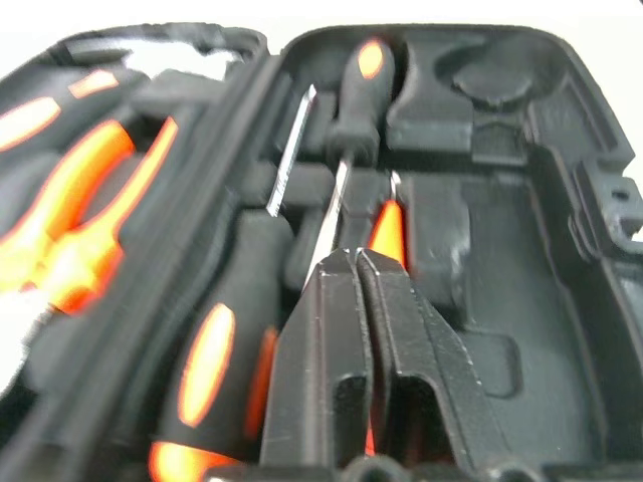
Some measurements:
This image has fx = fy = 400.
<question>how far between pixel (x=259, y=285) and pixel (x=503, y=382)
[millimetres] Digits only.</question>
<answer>75</answer>
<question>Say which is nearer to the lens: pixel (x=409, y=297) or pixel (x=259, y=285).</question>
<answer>pixel (x=409, y=297)</answer>
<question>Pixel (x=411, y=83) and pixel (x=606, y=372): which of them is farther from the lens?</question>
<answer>pixel (x=411, y=83)</answer>
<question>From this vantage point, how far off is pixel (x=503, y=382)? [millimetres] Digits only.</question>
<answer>111</answer>
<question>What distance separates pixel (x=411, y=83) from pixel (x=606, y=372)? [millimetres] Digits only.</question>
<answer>135</answer>
